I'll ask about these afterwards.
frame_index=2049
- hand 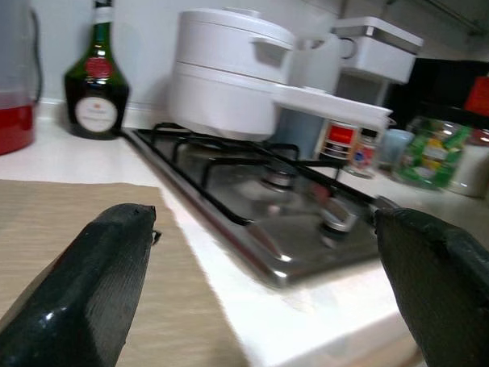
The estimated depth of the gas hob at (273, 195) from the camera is 0.39 metres.
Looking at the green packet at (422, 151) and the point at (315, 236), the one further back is the green packet at (422, 151).
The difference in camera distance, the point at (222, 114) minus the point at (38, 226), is 0.23 metres.
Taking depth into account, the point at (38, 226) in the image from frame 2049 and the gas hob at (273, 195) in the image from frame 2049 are 0.24 metres apart.
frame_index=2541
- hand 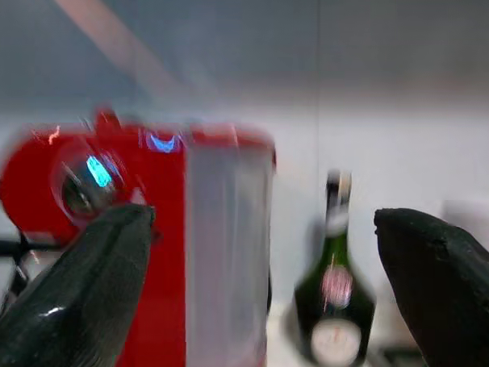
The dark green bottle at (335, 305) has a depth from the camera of 0.40 metres.
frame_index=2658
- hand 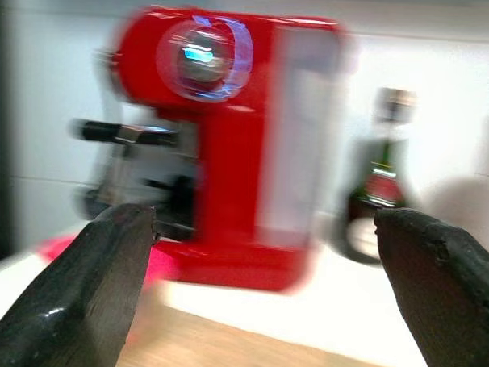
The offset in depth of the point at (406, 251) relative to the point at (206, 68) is -0.22 metres.
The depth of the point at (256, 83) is 0.31 metres.
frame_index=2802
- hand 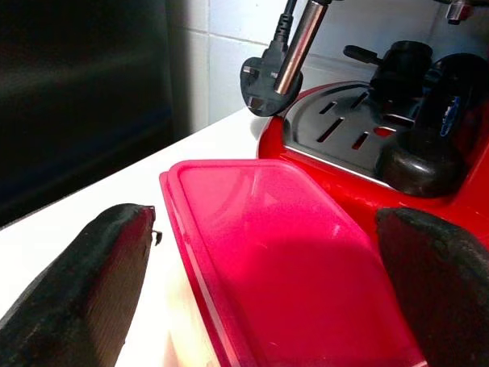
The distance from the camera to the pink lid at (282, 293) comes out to 0.10 metres.
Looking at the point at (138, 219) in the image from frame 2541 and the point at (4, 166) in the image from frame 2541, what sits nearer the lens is the point at (138, 219) in the image from frame 2541.
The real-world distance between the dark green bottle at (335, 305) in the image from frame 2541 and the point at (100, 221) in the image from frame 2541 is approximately 0.38 metres.
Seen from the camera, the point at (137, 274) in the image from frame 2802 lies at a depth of 0.09 metres.
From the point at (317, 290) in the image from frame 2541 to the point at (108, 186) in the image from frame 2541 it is 0.28 metres.
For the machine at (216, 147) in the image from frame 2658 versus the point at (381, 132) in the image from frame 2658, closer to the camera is the machine at (216, 147) in the image from frame 2658.
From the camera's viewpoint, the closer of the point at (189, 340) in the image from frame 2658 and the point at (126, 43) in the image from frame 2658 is the point at (189, 340) in the image from frame 2658.
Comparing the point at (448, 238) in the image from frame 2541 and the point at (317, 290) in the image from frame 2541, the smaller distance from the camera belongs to the point at (448, 238) in the image from frame 2541.
